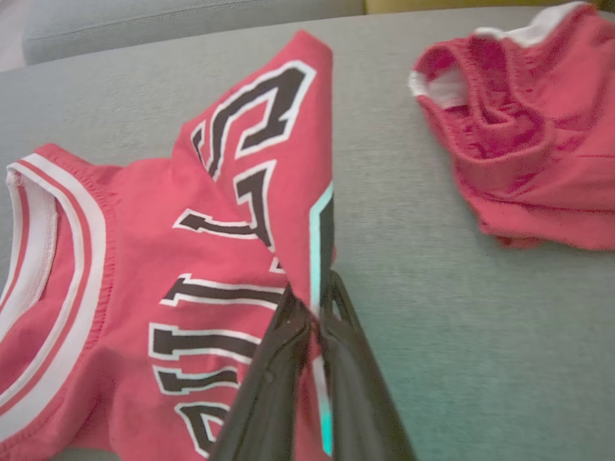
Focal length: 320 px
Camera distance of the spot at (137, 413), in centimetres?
13

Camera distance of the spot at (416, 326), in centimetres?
16

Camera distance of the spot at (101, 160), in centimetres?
24

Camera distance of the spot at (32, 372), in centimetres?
14

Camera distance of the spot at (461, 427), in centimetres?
14

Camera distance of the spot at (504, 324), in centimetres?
16

